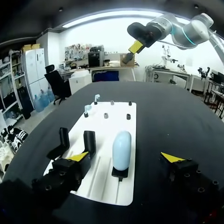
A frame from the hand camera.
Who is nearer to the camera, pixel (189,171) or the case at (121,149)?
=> pixel (189,171)
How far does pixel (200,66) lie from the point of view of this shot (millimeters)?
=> 2046 mm
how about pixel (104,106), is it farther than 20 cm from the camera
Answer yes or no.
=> yes
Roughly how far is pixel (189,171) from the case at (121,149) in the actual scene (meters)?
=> 0.08 m
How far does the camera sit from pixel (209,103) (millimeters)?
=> 1704 mm
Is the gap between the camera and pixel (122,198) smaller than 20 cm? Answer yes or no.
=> yes
